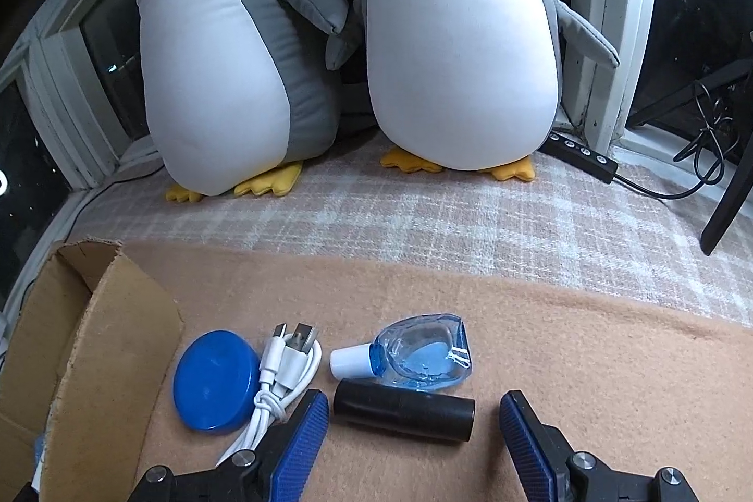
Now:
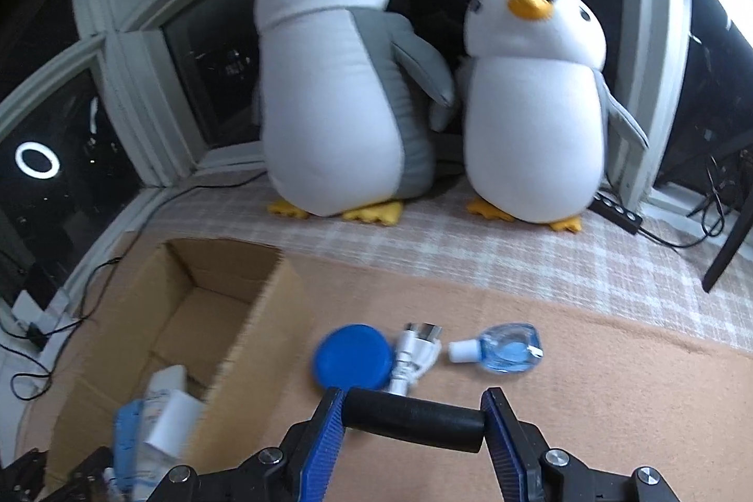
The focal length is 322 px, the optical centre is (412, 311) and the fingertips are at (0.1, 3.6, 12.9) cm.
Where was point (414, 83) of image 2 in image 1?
[300, 18]
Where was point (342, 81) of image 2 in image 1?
[209, 29]
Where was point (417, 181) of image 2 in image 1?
[311, 135]
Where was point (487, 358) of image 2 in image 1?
[388, 371]
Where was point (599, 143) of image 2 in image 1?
[547, 54]
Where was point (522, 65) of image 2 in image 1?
out of view
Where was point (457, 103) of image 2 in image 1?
[354, 31]
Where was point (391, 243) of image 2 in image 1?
[282, 216]
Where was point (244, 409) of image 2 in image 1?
[100, 449]
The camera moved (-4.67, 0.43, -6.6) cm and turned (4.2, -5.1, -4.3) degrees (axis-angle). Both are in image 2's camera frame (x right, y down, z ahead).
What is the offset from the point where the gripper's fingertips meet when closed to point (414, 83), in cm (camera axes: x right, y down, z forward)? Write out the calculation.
Same point in image 1: (300, 18)
Lens distortion: too large to triangulate
Estimated depth ≈ 22.3 cm
Right of the camera ≈ 0.1 cm
Down from the camera ≈ -19.3 cm
From the fingertips = (right, down, depth) - fingertips = (0.1, -19.3, 22.3) - (0.1, 3.6, 12.9) = (0.0, -22.9, 9.4) cm
Between the fingers? no
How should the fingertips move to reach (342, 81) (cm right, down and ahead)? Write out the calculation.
Same point in image 1: (209, 29)
Lens distortion: too large to triangulate
Estimated depth ≈ 19.5 cm
Right of the camera ≈ -5.3 cm
Down from the camera ≈ -17.6 cm
From the fingertips = (right, down, depth) - fingertips = (-5.3, -17.6, 19.5) - (0.1, 3.6, 12.9) = (-5.4, -21.2, 6.6) cm
Between the fingers? no
